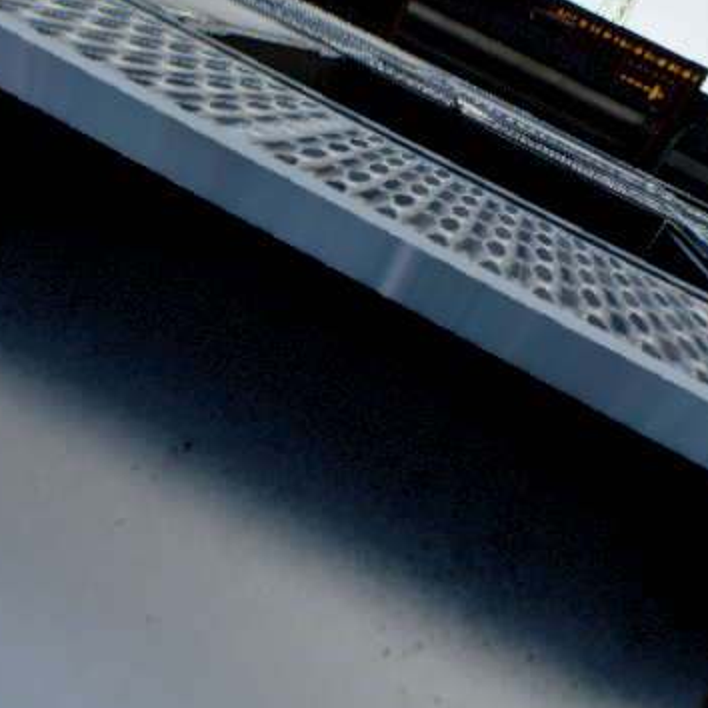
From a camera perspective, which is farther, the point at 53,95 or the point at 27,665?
the point at 27,665

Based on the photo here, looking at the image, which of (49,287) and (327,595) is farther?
(49,287)

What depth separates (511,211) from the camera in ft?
3.58

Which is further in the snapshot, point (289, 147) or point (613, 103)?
point (613, 103)

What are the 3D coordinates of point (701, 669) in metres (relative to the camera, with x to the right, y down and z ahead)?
(0.50, 0.46, 0.92)

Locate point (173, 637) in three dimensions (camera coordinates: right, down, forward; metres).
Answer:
(-0.28, 0.44, 0.93)

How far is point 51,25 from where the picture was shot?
803 mm

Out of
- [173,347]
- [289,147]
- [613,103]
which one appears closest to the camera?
[289,147]

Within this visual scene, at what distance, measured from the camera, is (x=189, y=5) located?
1.72 meters

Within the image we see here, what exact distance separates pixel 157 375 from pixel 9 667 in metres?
0.53

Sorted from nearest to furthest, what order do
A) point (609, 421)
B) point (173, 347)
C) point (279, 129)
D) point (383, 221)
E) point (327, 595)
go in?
1. point (383, 221)
2. point (279, 129)
3. point (327, 595)
4. point (173, 347)
5. point (609, 421)

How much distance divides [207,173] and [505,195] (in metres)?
0.66

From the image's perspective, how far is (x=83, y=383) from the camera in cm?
98

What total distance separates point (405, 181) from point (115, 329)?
0.50m

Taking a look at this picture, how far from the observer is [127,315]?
1.01 meters

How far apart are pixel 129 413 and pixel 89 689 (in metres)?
0.44

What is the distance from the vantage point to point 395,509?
3.14 feet

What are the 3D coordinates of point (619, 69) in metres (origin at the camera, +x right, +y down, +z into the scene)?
(9.11, -9.74, 23.58)

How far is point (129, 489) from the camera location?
3.09ft

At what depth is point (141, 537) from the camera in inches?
37.0

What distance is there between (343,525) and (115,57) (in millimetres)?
695

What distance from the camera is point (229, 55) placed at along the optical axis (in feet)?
3.95

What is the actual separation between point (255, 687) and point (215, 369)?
490 millimetres
